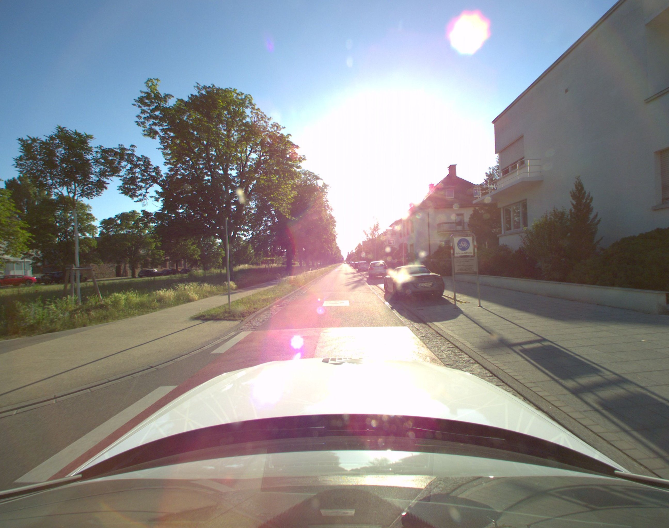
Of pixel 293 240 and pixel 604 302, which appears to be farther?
pixel 293 240

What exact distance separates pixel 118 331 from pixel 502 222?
712 inches

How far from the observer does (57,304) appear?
23.1 feet

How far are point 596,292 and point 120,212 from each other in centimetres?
5328

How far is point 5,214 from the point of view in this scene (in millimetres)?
22061

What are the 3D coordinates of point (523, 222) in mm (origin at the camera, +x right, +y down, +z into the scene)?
(9912, -2134, 13469)

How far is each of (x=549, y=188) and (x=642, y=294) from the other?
25.4 ft

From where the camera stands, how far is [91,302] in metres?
7.79

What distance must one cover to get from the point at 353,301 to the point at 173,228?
41.8 feet

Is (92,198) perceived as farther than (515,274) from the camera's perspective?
No

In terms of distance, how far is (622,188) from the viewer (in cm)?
848

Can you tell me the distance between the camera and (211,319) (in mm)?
7183

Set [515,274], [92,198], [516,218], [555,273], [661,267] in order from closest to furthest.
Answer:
1. [661,267]
2. [92,198]
3. [555,273]
4. [515,274]
5. [516,218]

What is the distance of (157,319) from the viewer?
709 centimetres

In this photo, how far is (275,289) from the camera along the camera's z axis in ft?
46.5

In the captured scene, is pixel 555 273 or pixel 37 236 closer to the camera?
pixel 555 273

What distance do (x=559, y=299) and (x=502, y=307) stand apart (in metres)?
1.95

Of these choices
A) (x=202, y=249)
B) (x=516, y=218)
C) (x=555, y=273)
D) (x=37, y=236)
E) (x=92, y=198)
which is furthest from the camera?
(x=202, y=249)

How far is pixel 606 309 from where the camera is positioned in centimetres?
586

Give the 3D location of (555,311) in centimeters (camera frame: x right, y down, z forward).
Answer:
(522, 117, 604)

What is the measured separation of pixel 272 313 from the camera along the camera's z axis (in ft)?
27.0

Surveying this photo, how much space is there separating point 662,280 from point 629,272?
21.7 inches

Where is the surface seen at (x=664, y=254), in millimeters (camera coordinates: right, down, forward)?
(7733, -188, 5943)
